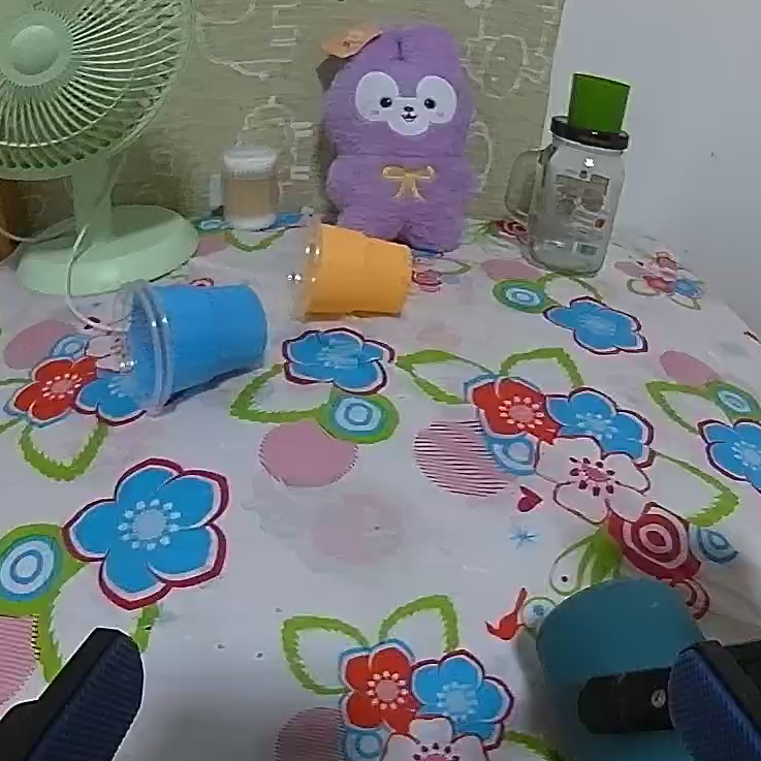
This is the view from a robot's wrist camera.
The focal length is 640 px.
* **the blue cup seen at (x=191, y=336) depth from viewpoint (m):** 0.344
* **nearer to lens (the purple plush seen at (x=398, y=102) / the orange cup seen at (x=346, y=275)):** orange cup
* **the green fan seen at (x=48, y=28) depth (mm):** 298
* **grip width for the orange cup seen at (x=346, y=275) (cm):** 7.9
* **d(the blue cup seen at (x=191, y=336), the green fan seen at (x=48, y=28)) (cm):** 24.3
